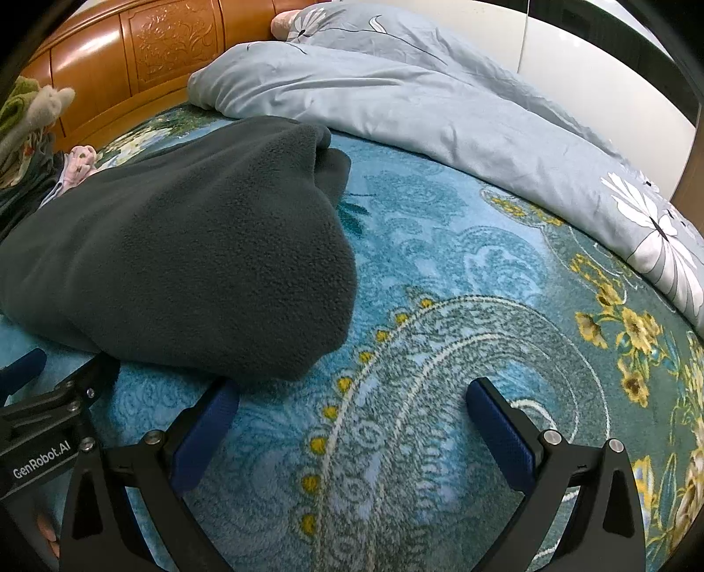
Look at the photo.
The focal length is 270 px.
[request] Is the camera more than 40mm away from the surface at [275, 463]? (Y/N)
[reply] Y.
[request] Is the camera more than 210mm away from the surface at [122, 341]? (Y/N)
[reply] N.
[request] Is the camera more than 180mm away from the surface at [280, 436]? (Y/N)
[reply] N.
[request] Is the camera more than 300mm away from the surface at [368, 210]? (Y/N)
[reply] N.
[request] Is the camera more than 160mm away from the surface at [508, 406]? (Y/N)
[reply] N.
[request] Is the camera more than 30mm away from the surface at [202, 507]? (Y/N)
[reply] Y.
